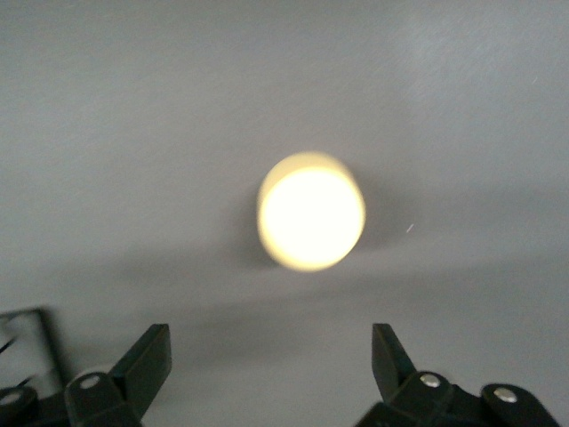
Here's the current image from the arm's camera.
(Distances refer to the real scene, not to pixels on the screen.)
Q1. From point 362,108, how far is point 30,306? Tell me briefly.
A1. The distance separating point 362,108 and point 30,306 is roughly 31.9 centimetres.

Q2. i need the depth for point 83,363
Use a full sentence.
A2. From the viewpoint of this photo, point 83,363 is 29.8 centimetres away.

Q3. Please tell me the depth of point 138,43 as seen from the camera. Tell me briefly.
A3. Point 138,43 has a depth from the camera of 25.5 centimetres.

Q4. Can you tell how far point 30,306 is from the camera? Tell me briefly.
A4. From the lens, point 30,306 is about 28.9 centimetres away.

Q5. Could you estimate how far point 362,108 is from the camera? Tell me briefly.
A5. Point 362,108 has a depth from the camera of 26.4 centimetres.

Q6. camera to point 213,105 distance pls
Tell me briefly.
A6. Looking through the camera, point 213,105 is about 26.3 centimetres away.

